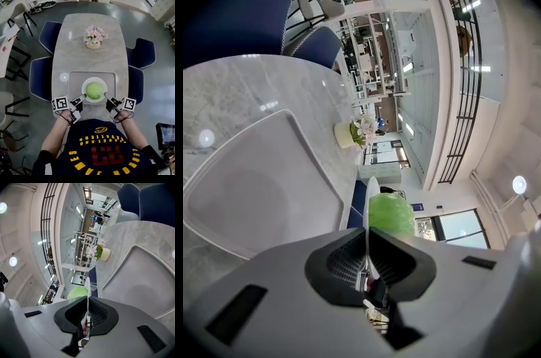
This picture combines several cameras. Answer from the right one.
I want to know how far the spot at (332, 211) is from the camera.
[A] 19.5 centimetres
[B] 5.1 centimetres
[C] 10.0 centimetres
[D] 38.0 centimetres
D
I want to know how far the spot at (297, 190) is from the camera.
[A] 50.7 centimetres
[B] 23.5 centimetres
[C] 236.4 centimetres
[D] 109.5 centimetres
B
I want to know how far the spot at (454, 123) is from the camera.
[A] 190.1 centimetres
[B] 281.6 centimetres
A
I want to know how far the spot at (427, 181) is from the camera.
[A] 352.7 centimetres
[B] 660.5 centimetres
A
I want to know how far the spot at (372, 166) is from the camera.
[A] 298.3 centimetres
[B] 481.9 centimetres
B
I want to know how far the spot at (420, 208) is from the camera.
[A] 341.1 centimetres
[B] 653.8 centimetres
A
